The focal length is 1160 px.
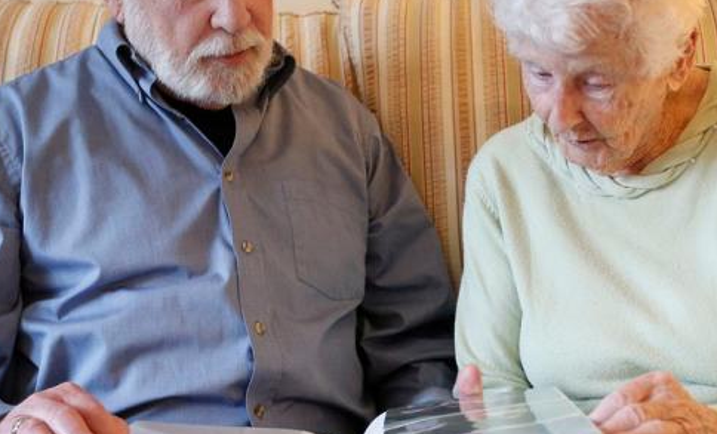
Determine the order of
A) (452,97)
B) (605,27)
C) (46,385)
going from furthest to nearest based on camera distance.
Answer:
1. (452,97)
2. (46,385)
3. (605,27)

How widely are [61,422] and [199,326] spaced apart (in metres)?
0.36

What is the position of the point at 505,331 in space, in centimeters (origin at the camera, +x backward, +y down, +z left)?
(-145, 14, -18)

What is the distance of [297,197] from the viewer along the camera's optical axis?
1.58m

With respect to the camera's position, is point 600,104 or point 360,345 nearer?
point 600,104

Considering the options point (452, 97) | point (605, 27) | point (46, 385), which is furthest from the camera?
point (452, 97)

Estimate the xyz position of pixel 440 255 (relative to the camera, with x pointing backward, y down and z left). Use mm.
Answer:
(-1653, 55, -117)

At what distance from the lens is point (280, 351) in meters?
1.47

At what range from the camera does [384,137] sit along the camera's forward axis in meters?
1.72

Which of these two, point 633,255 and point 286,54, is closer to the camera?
point 633,255

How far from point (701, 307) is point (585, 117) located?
254 mm

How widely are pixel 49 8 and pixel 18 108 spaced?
0.37 m

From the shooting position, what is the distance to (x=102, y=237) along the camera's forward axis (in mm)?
1488

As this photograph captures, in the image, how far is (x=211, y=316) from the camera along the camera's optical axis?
147 cm

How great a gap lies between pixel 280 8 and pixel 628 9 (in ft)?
3.39

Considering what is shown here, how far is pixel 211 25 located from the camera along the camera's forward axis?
4.92 feet

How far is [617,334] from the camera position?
135 cm

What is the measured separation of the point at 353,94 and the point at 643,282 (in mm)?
633

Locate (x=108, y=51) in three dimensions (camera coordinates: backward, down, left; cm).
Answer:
(-160, -22, 33)

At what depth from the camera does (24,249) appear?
4.98 feet

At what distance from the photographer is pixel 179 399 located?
4.77ft

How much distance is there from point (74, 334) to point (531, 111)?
0.72 metres
